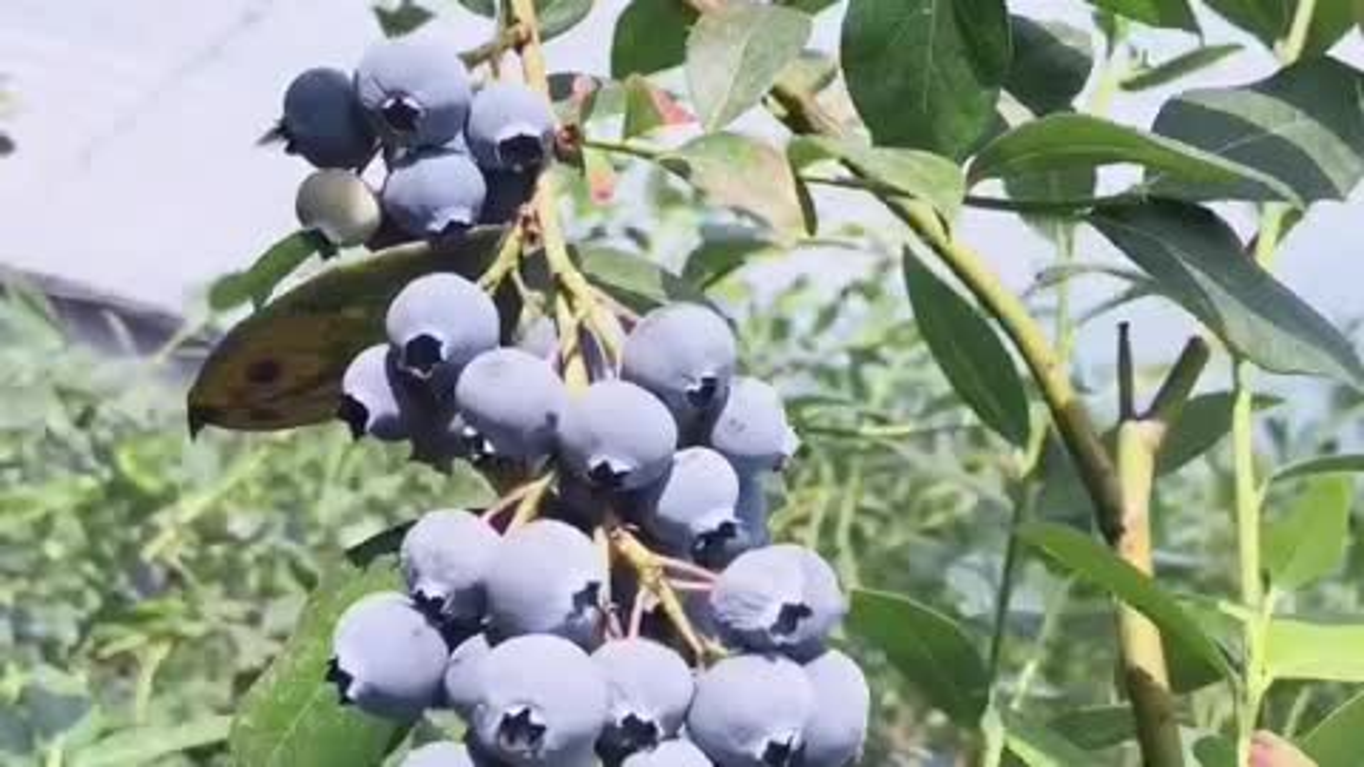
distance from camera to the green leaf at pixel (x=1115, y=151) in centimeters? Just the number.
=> 63.2
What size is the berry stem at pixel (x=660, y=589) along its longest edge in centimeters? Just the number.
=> 2.0
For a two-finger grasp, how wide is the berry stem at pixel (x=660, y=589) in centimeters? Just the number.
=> 0.2
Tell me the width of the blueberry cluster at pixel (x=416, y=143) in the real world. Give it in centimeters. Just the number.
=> 3.6
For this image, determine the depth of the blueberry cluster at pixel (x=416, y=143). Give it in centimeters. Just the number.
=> 57.6
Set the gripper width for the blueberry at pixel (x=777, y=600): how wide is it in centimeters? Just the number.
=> 1.6
